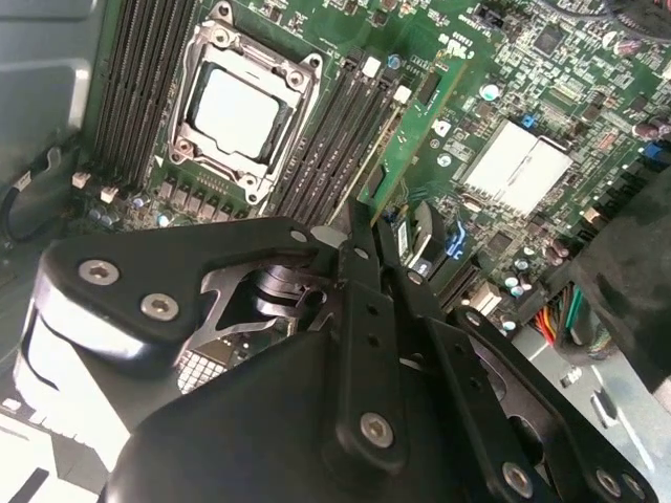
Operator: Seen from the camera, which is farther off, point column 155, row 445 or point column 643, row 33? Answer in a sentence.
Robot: Between point column 643, row 33 and point column 155, row 445, the one that lies farther from the camera is point column 643, row 33.
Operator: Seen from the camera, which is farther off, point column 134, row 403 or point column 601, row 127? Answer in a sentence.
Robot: Between point column 601, row 127 and point column 134, row 403, the one that lies farther from the camera is point column 601, row 127.
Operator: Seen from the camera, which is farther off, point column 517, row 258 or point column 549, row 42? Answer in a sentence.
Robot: Between point column 549, row 42 and point column 517, row 258, the one that lies farther from the camera is point column 517, row 258.
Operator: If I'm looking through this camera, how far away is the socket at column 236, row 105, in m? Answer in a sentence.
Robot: From the lens, the socket at column 236, row 105 is about 0.242 meters away.
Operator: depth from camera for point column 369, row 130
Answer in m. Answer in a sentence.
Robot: As far as I can tell, point column 369, row 130 is 0.244 meters from the camera.
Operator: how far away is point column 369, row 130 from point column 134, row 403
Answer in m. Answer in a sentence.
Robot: distance from point column 134, row 403 to point column 369, row 130 is roughly 0.207 meters
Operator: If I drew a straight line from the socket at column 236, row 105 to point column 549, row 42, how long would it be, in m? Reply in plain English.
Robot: Straight-line distance, the socket at column 236, row 105 to point column 549, row 42: 0.172 meters.
